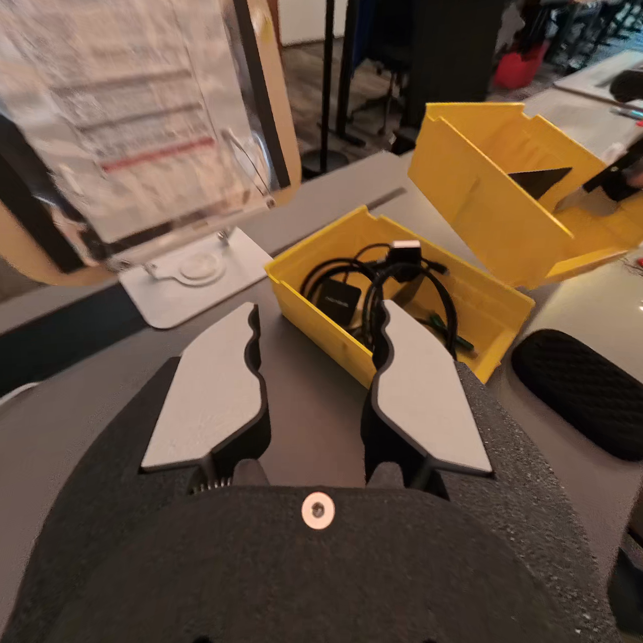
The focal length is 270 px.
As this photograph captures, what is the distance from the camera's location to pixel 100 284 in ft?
1.456

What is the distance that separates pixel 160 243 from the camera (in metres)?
0.305

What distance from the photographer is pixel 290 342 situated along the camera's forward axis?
1.325 feet

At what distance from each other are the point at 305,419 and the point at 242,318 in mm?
264

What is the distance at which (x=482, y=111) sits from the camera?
0.436m

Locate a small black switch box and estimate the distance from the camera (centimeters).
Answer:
(337,299), 41.1 centimeters

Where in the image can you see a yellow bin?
(323,330)

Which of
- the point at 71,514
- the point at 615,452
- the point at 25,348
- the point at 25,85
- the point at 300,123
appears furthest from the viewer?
the point at 300,123

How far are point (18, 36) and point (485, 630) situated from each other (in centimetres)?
39.5

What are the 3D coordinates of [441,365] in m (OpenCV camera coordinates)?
(0.039, 0.014, 0.089)

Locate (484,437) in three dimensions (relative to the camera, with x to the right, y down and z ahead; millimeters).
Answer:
(40, 29, 67)

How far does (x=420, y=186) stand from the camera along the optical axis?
0.447 metres

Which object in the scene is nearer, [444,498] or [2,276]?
[444,498]

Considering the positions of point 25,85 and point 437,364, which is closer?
point 437,364

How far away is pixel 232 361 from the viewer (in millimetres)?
89

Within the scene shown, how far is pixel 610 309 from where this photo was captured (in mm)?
479

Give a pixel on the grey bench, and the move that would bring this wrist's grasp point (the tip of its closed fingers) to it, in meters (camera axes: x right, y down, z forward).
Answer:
(313, 442), offset (-0.009, 0.155, 0.183)

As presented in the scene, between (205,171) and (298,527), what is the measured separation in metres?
0.365

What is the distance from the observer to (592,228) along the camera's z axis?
1.365ft

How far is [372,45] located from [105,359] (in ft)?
10.123
